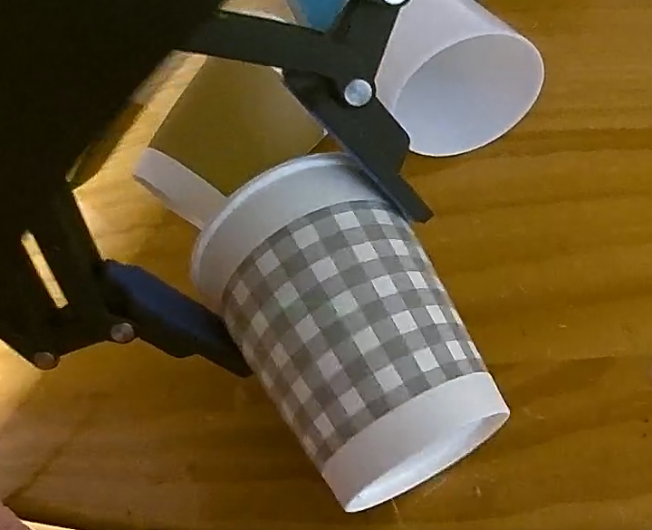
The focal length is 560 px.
Question: Checking: how far is the white cup seen at 462,77 from my camera right now? Answer in a sentence.
Answer: The depth of the white cup seen at 462,77 is 0.208 metres.

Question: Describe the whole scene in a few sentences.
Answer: A black gripper with two jointed jaws reaches in from the upper left and holds a cup with a checked band and white ends. Behind it are a brownish-gold and white cup and a plain white one, with a bit of something blue at the top edge. Everything is over a brown wooden surface with visible grain.

Question: Need depth of the spot at pixel 468,158 from the camera. Answer in a sentence.
Answer: From where the picture was taken, the spot at pixel 468,158 is about 0.231 metres away.

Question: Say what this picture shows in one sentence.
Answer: A black gripper is closed around a paper cup above a wooden surface, with more cups lying behind it.

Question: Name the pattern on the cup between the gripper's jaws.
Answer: Grey and white checks

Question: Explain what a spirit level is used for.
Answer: A spirit level is used to check whether a surface is perfectly horizontal or vertical.

Question: How far into the scene is the spot at pixel 513,157, counting from the camera? Answer in a sentence.
Answer: The spot at pixel 513,157 appears at a camera distance of 0.224 metres.

